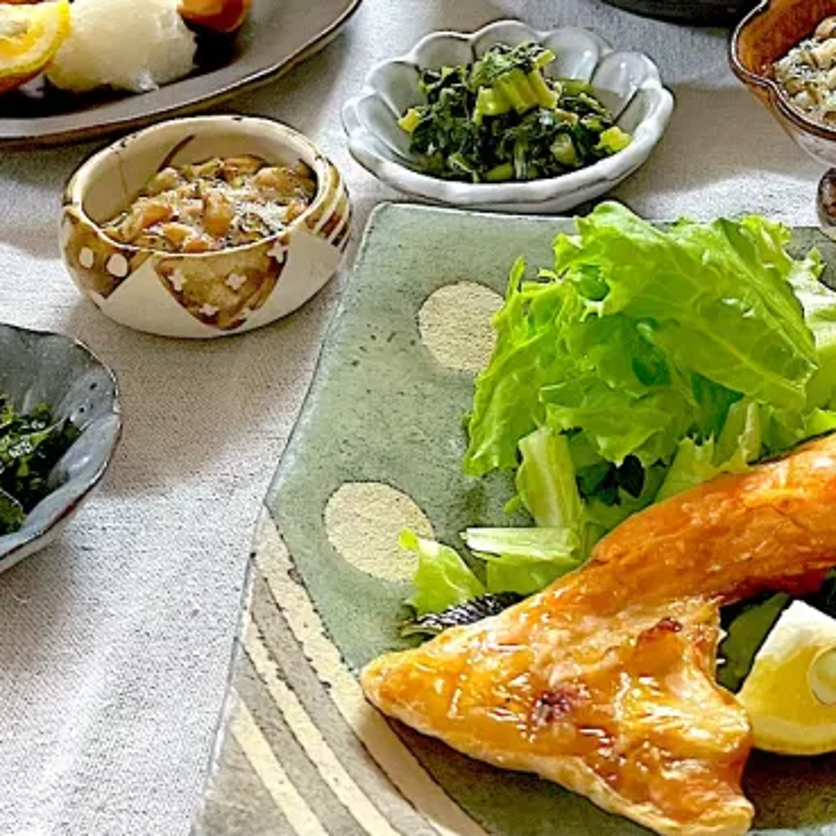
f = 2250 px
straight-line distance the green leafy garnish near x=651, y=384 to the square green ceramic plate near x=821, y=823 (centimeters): 11.8
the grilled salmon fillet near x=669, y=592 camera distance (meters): 0.513
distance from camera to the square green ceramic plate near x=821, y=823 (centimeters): 48.2
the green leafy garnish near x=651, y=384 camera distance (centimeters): 54.9
